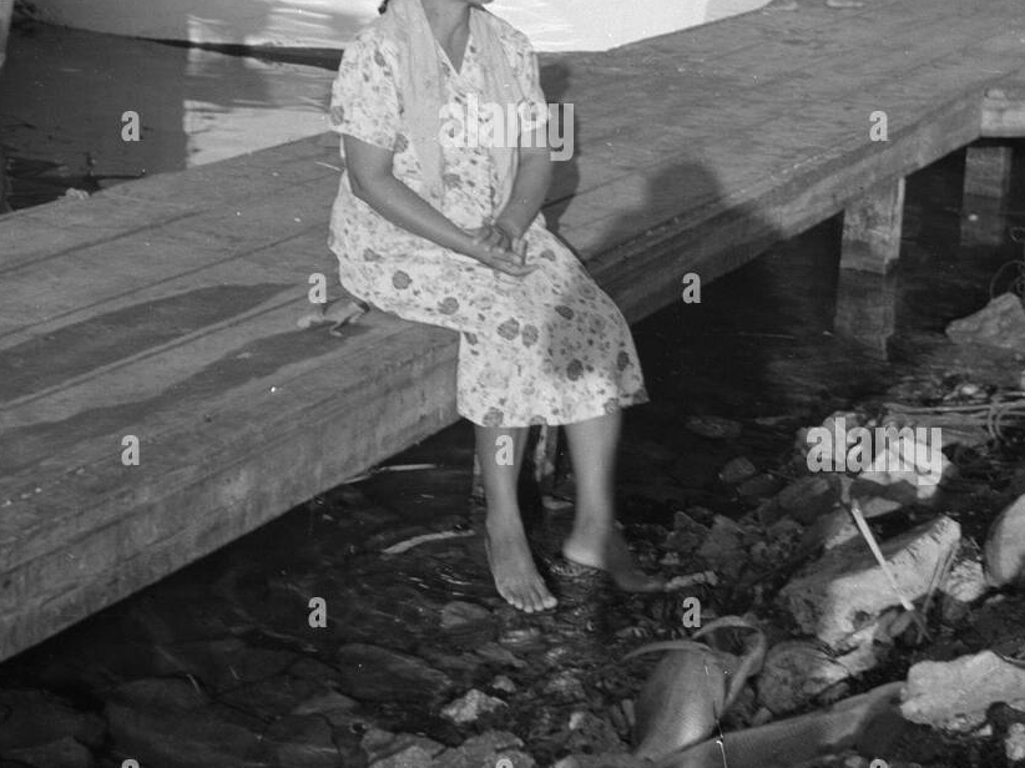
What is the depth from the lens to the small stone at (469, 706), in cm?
409.4
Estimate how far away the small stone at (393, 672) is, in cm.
435.5
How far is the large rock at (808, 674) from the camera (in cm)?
406.6
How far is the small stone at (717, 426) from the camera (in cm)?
639.5
